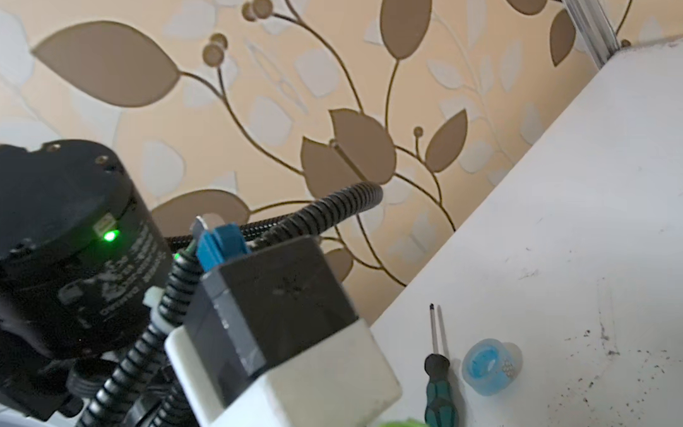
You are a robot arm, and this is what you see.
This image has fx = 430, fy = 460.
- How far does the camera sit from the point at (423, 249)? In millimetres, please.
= 731
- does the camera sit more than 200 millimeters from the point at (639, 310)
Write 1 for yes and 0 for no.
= 1
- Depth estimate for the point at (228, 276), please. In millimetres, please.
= 97
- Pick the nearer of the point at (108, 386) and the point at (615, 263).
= point at (108, 386)
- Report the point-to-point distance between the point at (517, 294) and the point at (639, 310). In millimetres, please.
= 138
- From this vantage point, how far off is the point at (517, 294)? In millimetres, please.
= 458
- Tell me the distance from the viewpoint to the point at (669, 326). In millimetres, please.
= 304
